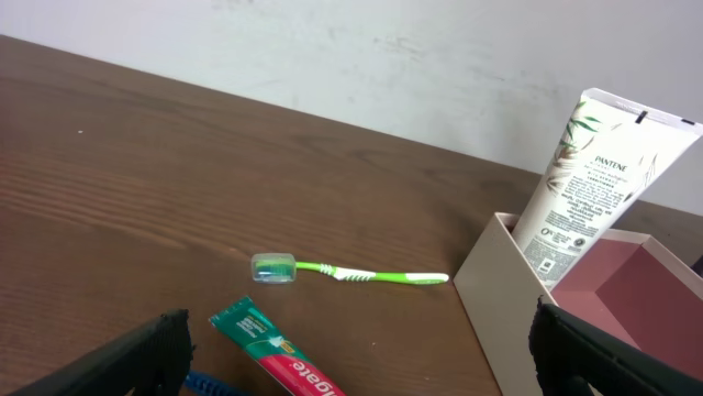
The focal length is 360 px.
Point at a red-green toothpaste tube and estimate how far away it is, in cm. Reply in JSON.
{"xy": [240, 320], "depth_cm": 25.8}
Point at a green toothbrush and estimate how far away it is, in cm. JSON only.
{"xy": [275, 265], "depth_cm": 30.7}
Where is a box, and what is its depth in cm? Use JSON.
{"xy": [631, 289], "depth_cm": 36.6}
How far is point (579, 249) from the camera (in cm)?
27.7
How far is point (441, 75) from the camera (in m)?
0.57
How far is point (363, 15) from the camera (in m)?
0.52
